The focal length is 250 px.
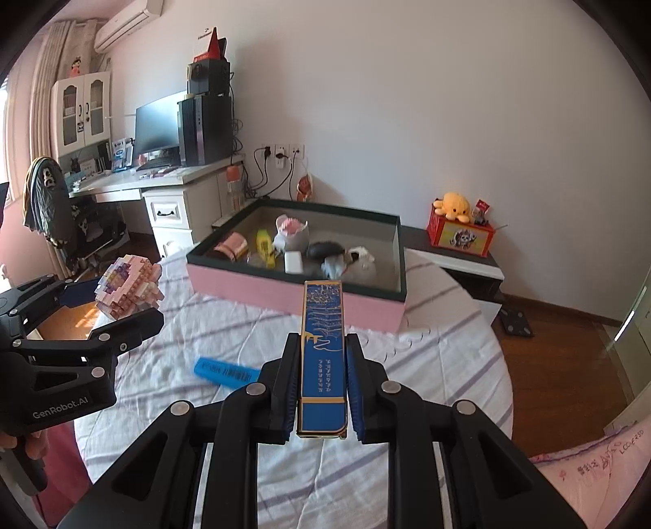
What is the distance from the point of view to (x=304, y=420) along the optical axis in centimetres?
7.8

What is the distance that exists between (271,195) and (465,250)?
44.45 inches

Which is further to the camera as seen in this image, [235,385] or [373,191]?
[373,191]

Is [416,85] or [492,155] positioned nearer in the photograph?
[416,85]

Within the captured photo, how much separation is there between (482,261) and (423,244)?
32.8 centimetres

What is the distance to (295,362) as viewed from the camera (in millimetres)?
92

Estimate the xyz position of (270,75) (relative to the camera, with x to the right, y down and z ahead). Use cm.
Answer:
(-27.3, -110.3, 101.5)

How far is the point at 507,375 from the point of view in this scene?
22.4 cm

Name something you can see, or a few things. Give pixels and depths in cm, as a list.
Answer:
- pink storage box (265, 289): 29.2 cm

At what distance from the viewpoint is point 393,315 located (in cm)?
27.0

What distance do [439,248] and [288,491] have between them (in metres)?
1.227

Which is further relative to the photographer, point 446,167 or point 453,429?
point 446,167

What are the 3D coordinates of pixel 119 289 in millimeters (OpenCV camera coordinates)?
(-133, 7, 127)

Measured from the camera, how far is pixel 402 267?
1.005 feet

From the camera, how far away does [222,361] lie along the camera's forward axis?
226 millimetres

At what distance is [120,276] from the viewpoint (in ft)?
0.458

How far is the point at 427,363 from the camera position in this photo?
0.802 feet

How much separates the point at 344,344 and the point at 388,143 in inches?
50.94
